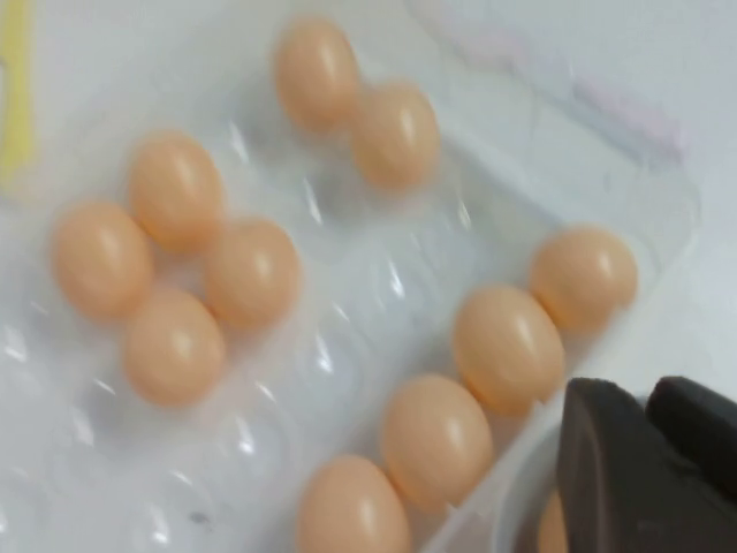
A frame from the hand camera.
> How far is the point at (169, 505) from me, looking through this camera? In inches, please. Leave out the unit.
11.6
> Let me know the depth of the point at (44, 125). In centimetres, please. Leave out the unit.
40.0
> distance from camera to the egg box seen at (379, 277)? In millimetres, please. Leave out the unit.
327
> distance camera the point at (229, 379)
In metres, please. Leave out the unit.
0.315
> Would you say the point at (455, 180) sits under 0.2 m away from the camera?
Nope.
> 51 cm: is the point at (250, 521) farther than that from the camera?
Nope.
